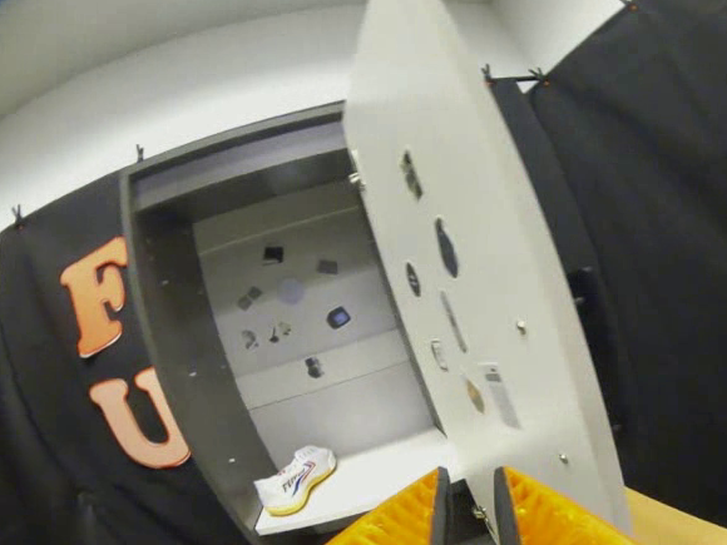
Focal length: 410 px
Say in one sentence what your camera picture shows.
A tilted view of an open cabinet with a white shoe inside, set against black curtains with orange letters on the left.

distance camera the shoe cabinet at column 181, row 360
Close to 53.6 cm.

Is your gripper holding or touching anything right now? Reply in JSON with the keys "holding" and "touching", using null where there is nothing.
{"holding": null, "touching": null}

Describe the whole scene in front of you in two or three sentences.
An open cabinet with a grey frame and a white door stands in front of black curtains, with a white wall above them. A white shoe with coloured markings sits on the bottom of the cabinet, and various small stickers or flat pieces are on its back panel and on the door. Large orange letters F and U hang on the curtain to the left, and orange gripper fingers show at the bottom edge.

